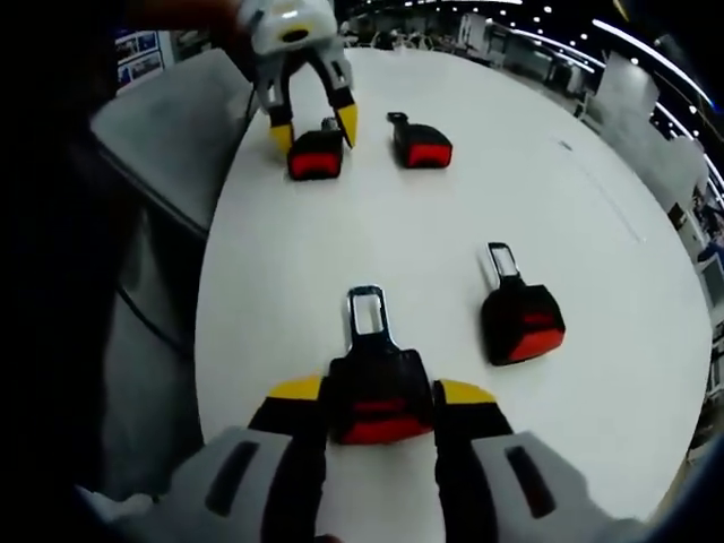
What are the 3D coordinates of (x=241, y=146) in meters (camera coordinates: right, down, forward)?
(-0.183, -0.188, 0.270)

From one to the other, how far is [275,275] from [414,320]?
103mm

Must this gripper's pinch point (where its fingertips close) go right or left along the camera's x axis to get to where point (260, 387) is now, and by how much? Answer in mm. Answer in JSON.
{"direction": "left", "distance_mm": 71}

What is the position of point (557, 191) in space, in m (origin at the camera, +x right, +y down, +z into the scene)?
(0.254, -0.116, 0.235)

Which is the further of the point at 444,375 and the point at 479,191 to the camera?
the point at 479,191

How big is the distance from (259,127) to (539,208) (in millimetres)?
414

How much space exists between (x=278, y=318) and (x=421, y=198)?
15.8cm

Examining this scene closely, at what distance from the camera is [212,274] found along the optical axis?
16.5cm

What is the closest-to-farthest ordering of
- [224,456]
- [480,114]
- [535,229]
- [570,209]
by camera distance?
[224,456], [535,229], [570,209], [480,114]

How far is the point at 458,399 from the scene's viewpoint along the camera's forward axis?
85 mm

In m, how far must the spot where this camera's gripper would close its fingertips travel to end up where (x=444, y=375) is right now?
0.042

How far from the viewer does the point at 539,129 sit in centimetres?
36.1

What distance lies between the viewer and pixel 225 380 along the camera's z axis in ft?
0.413

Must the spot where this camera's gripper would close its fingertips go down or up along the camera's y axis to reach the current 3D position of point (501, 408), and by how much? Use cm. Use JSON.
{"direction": "down", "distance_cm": 2.2}

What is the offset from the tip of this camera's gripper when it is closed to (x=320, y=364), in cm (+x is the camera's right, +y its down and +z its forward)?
(-3.3, -0.9, 1.0)

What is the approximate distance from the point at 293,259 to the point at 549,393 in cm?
21.5

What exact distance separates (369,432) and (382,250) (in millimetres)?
124

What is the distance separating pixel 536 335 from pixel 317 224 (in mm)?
179

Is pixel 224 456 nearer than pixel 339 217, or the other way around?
pixel 224 456

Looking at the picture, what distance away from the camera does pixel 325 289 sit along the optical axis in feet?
0.527

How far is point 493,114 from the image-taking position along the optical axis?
361 mm

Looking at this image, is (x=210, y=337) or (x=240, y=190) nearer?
(x=210, y=337)

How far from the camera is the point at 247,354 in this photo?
136mm

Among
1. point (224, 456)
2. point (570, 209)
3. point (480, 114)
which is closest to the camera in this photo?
point (224, 456)

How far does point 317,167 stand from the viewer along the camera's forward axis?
20.5cm

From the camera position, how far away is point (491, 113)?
0.362 metres

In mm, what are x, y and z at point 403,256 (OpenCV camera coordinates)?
(25, -16, 175)
